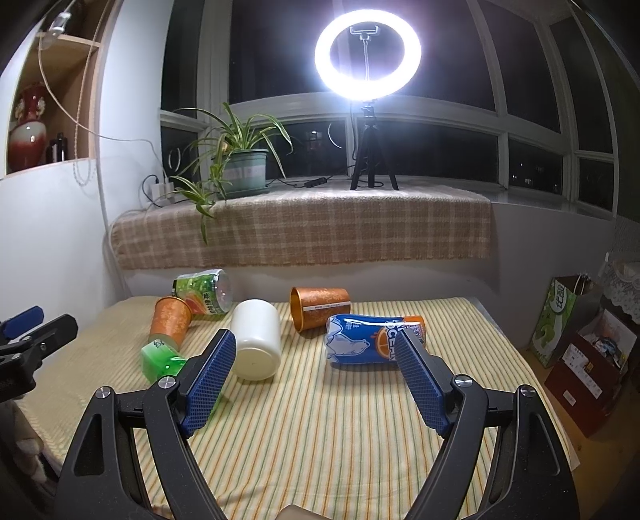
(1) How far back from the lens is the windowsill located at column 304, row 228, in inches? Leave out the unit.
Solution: 17.8
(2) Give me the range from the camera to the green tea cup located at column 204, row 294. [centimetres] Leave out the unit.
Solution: 38.6
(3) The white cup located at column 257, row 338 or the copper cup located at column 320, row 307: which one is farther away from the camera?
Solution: copper cup
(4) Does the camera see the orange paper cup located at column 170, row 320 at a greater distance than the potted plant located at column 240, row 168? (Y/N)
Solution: N
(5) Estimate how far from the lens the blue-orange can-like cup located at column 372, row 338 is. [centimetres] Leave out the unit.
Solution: 27.5
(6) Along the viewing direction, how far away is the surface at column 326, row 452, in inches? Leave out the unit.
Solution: 7.4
